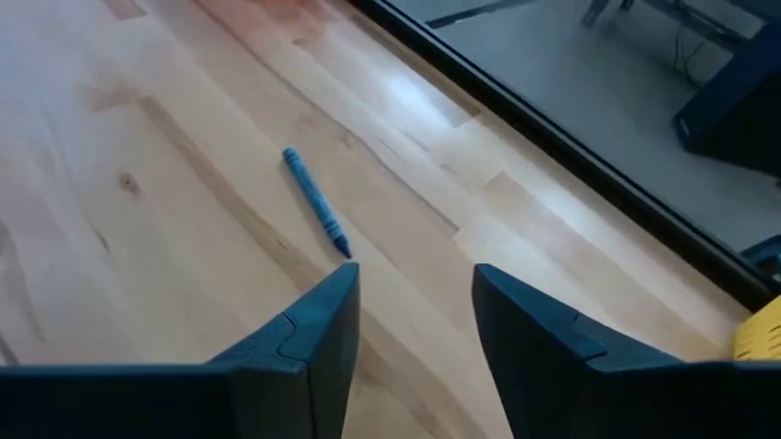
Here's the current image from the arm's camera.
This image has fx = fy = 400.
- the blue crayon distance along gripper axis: 15 cm
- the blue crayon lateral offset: left: 6 cm
